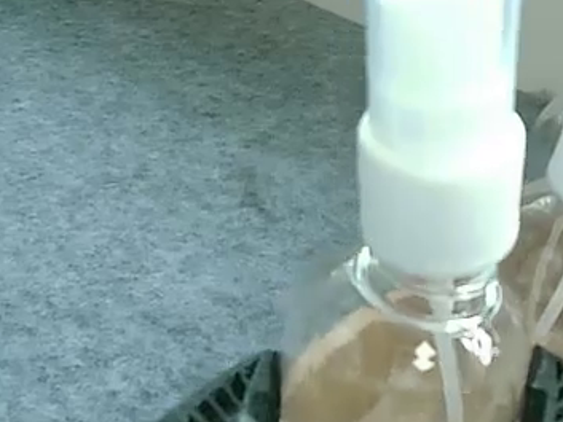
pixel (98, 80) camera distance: 375 millimeters
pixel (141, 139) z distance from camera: 330 millimeters
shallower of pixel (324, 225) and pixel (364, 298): pixel (364, 298)
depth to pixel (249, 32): 436 millimeters
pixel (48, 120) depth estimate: 339 millimeters
